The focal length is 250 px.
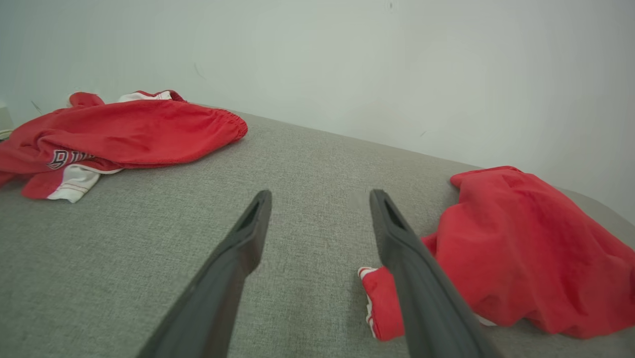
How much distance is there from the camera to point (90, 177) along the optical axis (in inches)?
8.37

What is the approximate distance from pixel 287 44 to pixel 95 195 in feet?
1.504

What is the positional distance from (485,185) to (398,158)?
16.1 centimetres

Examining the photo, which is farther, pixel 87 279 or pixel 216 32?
pixel 216 32

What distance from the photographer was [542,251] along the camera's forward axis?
0.742 feet

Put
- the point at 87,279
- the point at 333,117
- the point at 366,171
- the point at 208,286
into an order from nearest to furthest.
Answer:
the point at 208,286, the point at 87,279, the point at 366,171, the point at 333,117

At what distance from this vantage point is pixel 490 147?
636 mm

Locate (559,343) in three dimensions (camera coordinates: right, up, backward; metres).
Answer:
(0.192, -0.130, -0.186)

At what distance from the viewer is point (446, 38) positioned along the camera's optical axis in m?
0.513

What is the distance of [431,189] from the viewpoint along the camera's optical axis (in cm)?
32.8

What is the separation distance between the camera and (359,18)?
1.633 ft

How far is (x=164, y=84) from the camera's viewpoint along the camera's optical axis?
565 mm

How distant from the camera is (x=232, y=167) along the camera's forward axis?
0.274m

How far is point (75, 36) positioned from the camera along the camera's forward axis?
51.6cm

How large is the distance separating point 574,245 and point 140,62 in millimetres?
792

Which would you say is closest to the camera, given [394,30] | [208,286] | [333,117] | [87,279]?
[208,286]

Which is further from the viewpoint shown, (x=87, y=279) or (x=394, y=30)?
(x=394, y=30)

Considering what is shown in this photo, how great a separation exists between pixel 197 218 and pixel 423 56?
554 mm

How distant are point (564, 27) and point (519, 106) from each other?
18.1 cm

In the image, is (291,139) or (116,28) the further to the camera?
(116,28)

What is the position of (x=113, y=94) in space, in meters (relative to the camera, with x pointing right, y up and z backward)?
(-0.498, 0.206, -0.578)

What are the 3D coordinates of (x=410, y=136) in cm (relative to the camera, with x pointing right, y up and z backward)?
(23.5, 10.8, -62.5)

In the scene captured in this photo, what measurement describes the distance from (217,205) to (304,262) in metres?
0.093
